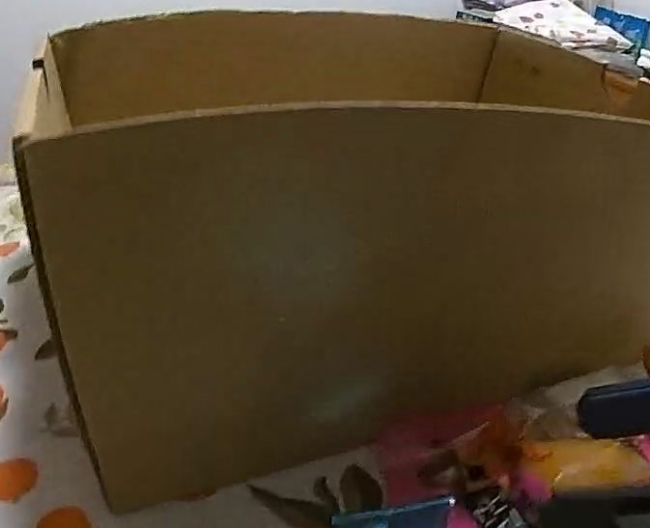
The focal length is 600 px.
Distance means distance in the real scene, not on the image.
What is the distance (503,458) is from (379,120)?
0.366 ft

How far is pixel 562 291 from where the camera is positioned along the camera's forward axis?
7.88 inches

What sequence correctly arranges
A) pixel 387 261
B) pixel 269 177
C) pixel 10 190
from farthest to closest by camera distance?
pixel 10 190, pixel 387 261, pixel 269 177

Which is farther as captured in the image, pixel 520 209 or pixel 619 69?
pixel 619 69

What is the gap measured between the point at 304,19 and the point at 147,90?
10.4 cm

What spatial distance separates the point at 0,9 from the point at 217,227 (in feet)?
6.540

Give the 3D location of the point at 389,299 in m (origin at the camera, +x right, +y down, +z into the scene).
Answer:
(0.018, 0.010, 0.168)

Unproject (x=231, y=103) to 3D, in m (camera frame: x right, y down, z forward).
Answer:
(-0.057, -0.101, 0.356)

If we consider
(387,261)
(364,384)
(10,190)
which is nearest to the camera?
(387,261)

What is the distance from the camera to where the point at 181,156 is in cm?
12.2

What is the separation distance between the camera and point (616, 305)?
22.2cm

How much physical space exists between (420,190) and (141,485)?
0.119 metres

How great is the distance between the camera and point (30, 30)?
1690 millimetres

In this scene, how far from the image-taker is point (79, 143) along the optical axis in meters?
0.112

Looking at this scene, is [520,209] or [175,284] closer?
[175,284]

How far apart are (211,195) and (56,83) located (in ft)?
0.619

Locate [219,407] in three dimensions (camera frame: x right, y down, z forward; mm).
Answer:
(-30, 40, 164)

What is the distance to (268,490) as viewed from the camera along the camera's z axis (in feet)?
0.602

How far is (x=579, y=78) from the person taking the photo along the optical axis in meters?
0.340

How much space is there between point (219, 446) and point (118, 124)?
103 millimetres

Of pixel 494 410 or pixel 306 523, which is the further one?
pixel 494 410

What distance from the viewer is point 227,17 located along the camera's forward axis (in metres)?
0.333

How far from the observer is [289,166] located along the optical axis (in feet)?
0.438
